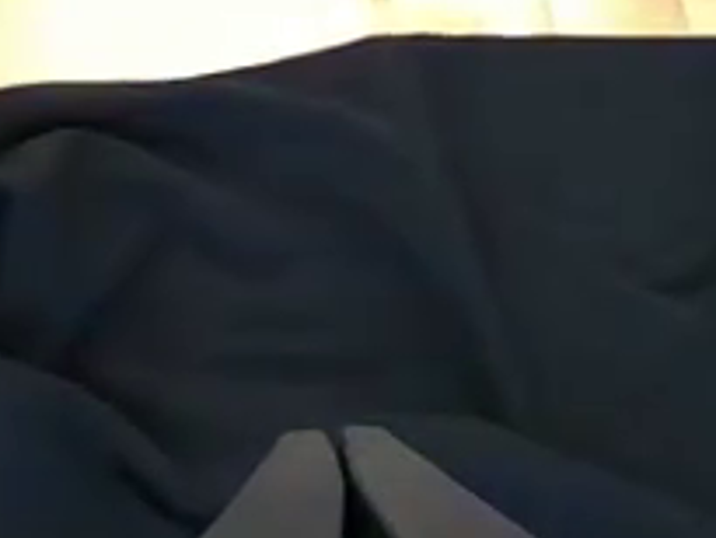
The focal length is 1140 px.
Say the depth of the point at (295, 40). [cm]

43.0

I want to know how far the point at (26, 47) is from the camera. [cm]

39.5

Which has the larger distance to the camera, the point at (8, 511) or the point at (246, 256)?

point at (246, 256)

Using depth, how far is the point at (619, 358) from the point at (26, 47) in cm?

23.4

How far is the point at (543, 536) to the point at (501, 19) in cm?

21.0

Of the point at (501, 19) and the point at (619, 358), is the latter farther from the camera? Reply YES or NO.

NO

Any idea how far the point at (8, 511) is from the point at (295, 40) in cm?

20.8

